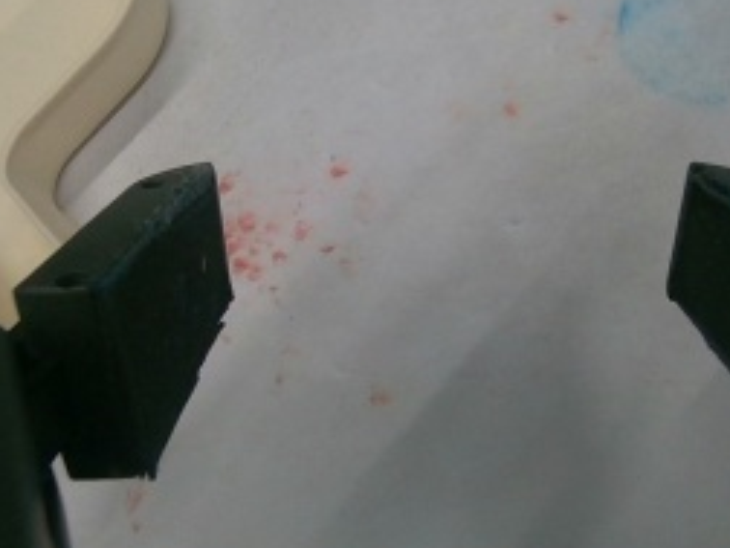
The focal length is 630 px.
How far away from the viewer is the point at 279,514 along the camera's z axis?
138 millimetres

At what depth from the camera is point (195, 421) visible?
0.501 feet

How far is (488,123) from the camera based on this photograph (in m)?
0.15

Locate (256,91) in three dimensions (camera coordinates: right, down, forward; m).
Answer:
(-0.031, -0.052, 0.181)

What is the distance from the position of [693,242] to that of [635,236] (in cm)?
3.7

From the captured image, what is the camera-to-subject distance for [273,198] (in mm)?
166

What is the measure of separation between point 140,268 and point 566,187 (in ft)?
0.32

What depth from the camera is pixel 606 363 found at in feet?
0.41

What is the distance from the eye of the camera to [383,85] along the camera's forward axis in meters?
0.17

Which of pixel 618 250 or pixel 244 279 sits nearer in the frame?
pixel 618 250

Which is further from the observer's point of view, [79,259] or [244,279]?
[244,279]

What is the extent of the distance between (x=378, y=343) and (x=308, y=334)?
1.8 cm

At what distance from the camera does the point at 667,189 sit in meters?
0.13

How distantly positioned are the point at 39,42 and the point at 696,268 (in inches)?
8.74

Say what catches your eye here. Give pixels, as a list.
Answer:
- faint blue ring stain [722, 18]

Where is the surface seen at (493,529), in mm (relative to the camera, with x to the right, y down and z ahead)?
(25, 49, 122)

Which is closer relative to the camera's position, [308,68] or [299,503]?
[299,503]

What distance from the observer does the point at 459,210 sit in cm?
14.7
